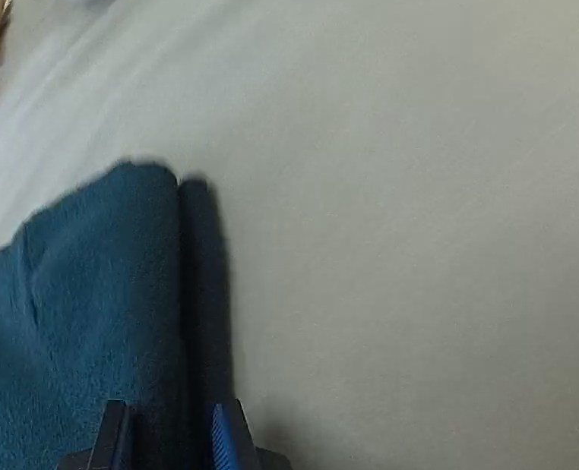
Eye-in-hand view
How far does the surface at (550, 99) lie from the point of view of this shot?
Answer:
0.123m.
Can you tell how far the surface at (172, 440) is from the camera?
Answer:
0.117m.
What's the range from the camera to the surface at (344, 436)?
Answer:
0.117m.
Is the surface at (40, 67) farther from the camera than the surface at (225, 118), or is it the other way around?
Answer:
The surface at (40, 67).
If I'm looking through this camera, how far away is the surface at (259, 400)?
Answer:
0.133m.
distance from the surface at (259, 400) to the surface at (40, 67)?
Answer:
0.394m.
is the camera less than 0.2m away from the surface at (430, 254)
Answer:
Yep.
